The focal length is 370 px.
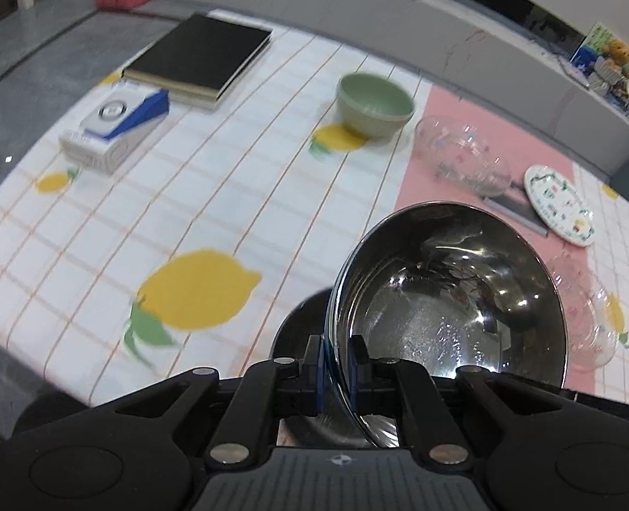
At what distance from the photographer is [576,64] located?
1291mm

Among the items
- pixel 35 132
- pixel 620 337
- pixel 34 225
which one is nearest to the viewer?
pixel 34 225

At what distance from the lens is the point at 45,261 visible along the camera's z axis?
0.281m

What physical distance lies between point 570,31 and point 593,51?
0.484 feet

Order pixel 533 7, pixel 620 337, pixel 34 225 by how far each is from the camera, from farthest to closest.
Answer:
pixel 533 7 → pixel 620 337 → pixel 34 225

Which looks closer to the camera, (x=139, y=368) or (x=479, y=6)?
(x=139, y=368)

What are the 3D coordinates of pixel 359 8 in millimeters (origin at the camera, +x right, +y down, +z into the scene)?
(170, -1025, 1295)

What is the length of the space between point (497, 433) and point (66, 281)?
0.336 meters

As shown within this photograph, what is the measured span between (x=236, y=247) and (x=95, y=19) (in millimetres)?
1753

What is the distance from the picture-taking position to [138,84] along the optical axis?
1.248 ft

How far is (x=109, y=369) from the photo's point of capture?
0.251 meters

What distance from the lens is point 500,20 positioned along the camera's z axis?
4.345ft

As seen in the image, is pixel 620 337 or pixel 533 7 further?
pixel 533 7

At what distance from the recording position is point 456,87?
1431 millimetres

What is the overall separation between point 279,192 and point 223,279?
0.369 feet

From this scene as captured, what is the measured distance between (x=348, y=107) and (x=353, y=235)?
0.153 metres

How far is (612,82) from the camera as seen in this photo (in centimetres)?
117.4

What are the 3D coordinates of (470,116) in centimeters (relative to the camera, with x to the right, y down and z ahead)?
(25.2, -22.7, 54.1)

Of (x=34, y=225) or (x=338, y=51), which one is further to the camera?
(x=338, y=51)

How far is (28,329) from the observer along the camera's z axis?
0.809 ft

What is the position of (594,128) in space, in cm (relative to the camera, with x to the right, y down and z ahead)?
(128.8, -59.7, 130.1)

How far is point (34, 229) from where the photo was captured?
0.293m

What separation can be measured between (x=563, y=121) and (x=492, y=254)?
1.680m
